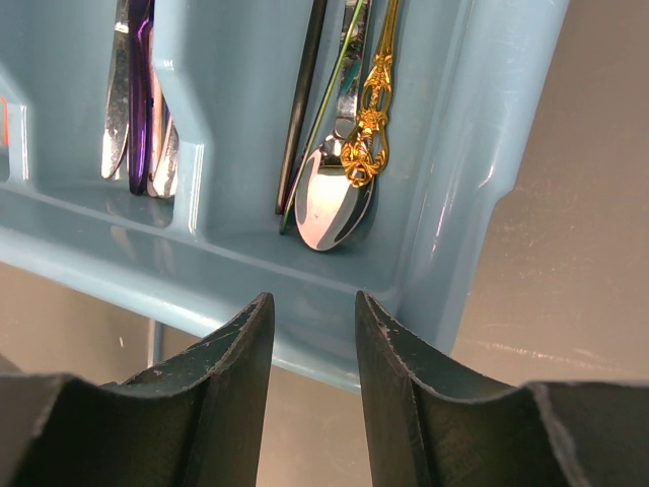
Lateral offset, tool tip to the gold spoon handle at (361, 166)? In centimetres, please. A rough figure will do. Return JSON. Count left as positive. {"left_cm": -2}
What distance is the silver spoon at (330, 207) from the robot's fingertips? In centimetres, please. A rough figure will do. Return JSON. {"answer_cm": 7}
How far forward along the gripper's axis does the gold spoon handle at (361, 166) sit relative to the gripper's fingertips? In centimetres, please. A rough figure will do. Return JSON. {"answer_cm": 8}
